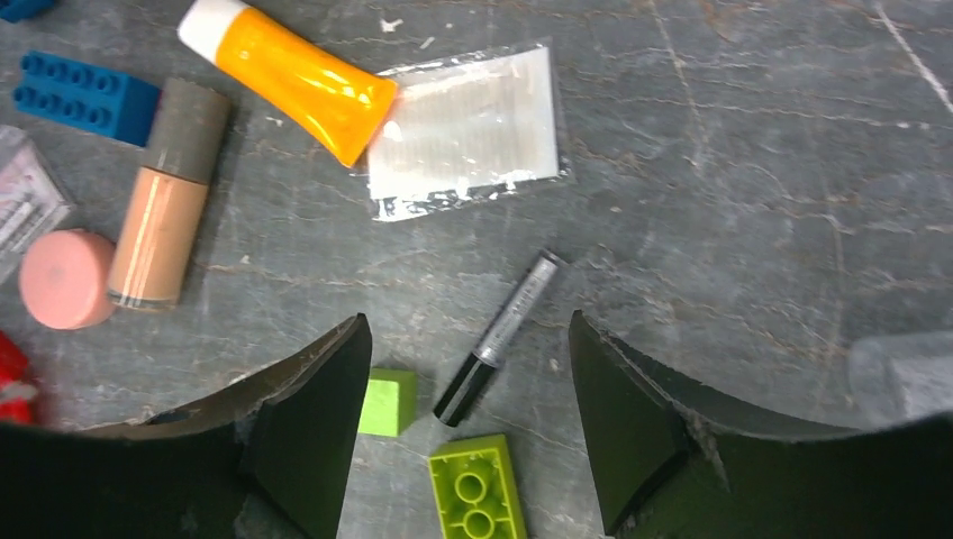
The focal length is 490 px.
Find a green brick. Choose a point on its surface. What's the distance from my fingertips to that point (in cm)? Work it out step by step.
Where the fingertips would meet: at (468, 326), depth ≈ 15.0 cm
Green brick: at (471, 466), depth ≈ 21.0 cm
Ahead = object depth - fingertip depth = 21.0 - 15.0 = 6.0 cm
Right of the fingertips ≈ 0.0 cm
Down from the fingertips ≈ 6.8 cm
Straight-line distance = √(ahead² + right² + down²) = √(6.0² + 0.0² + 6.8²) = 9.1 cm
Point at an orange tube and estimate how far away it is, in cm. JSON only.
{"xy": [332, 96], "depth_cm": 23.1}
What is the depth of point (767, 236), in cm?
20.2
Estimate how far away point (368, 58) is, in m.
0.24
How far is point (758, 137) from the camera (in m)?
0.20
